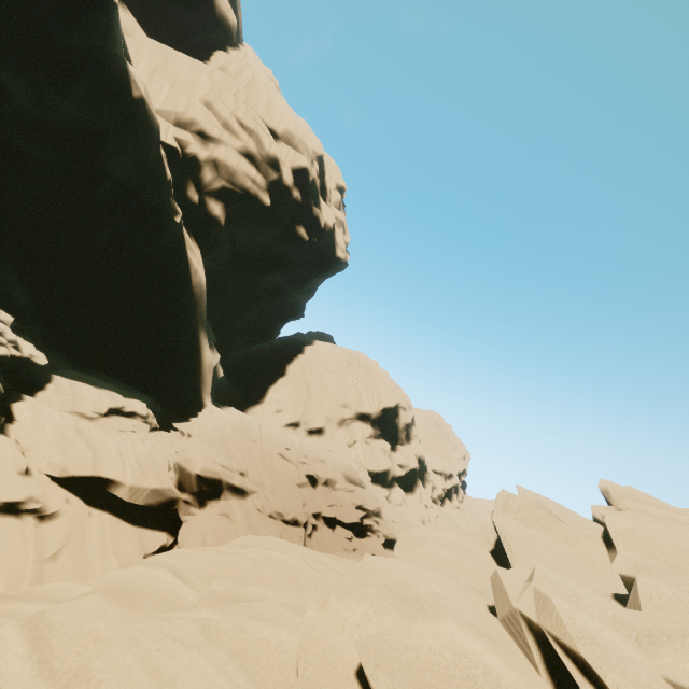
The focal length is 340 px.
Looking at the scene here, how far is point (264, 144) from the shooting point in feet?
86.9

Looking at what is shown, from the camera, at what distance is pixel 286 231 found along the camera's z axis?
104 feet

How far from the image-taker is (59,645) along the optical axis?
8.37 feet

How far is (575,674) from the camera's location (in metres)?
2.06

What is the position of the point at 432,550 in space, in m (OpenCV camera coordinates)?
(1.11, 2.62, 4.37)

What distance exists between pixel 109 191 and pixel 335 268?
29.3m

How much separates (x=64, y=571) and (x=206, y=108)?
26657 mm

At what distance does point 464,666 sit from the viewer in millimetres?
2268

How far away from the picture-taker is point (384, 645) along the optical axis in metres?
2.43

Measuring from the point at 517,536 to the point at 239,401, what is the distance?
25.2 m

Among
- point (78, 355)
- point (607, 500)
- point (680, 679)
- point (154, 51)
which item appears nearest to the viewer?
point (680, 679)

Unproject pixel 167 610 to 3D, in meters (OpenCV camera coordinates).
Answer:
(-2.14, 3.22, 4.17)

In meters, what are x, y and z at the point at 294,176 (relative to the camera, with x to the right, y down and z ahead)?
(-4.66, -15.70, 32.09)

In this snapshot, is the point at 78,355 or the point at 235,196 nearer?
the point at 78,355

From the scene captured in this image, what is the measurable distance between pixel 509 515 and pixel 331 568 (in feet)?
10.0

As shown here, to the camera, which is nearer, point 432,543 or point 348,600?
point 348,600

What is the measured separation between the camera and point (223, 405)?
23.5m

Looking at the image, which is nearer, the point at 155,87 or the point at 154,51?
the point at 155,87

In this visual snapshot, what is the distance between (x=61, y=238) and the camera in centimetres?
1568

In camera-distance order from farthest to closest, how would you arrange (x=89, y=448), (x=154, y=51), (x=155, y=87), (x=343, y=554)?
(x=154, y=51)
(x=155, y=87)
(x=343, y=554)
(x=89, y=448)

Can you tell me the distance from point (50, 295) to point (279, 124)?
24.5m

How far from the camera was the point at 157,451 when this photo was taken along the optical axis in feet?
41.8

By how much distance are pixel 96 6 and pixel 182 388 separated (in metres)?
16.9
